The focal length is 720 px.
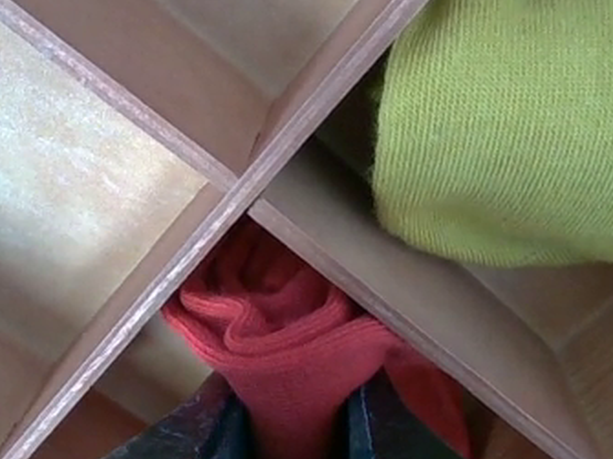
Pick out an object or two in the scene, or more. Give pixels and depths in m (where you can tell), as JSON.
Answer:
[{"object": "wooden divided tray", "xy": [337, 74]}, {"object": "rolled red fabric sock", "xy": [280, 341], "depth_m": 0.111}]

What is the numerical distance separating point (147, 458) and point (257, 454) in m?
0.025

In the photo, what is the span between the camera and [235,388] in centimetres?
11.3

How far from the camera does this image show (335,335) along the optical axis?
0.379ft

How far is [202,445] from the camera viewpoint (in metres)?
0.090

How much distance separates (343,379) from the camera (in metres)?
0.115

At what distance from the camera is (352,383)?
0.117m

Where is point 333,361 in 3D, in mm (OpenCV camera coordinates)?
(4, 21, 114)

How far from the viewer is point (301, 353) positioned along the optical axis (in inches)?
4.40

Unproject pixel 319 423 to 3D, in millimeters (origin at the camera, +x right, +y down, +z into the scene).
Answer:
(2, 31, 115)

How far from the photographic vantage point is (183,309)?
117 mm

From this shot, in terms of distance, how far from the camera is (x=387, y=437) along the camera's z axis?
9.3 centimetres
